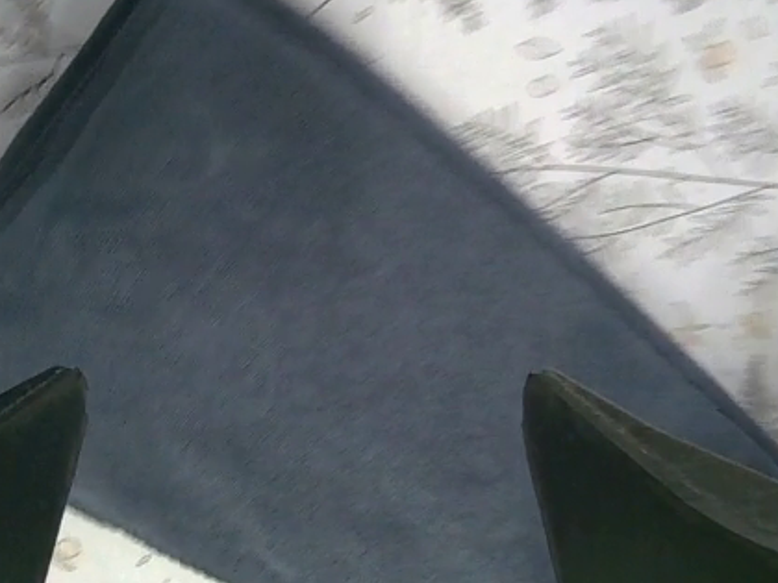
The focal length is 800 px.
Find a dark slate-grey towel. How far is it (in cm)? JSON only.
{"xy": [234, 239], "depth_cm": 23.5}
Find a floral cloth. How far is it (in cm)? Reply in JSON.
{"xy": [741, 30], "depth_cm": 25.9}
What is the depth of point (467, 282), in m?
0.260
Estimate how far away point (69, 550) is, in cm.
25.1
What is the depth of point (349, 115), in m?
0.233
